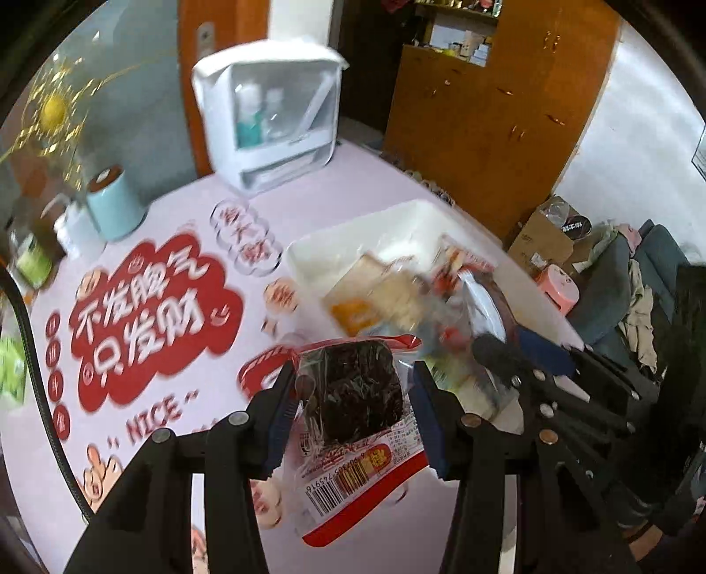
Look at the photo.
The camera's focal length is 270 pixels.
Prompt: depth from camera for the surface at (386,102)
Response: Approx. 88.9 inches

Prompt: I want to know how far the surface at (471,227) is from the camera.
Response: Approx. 20.7 inches

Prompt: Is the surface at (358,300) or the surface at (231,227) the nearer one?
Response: The surface at (358,300)

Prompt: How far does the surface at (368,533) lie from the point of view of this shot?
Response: Approx. 8.5 inches

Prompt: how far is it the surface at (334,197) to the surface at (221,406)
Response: Approx. 17.0 inches

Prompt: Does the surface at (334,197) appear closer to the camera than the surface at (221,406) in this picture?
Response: Nope

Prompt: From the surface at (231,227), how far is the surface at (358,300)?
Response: Approx. 11.6 inches

